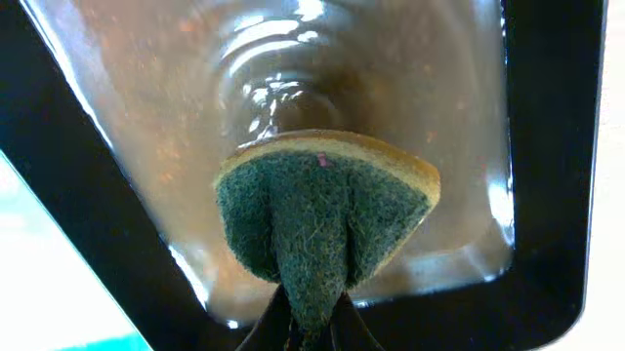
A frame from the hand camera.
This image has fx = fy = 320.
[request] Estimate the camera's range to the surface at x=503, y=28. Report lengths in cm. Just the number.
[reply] 11.9
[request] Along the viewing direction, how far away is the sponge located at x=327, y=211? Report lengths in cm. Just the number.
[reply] 8.5
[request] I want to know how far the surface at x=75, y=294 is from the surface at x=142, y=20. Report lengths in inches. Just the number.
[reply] 6.6
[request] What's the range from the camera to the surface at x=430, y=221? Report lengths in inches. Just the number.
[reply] 6.2
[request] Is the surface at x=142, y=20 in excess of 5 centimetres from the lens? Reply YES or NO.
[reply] YES
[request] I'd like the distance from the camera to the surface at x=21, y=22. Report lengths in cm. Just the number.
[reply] 12.2
